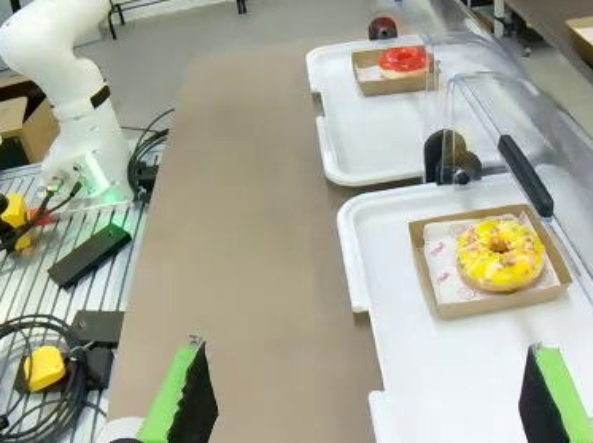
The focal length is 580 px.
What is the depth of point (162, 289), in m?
0.645
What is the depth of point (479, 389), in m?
0.488
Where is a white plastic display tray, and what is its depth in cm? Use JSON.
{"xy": [369, 135], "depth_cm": 84.0}
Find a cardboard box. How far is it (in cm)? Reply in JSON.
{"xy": [525, 297], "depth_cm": 54.7}
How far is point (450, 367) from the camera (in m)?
0.510
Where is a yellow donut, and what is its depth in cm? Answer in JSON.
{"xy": [501, 254], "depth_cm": 57.8}
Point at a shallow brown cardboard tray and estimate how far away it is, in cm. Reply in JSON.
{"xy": [366, 59], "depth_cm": 102.8}
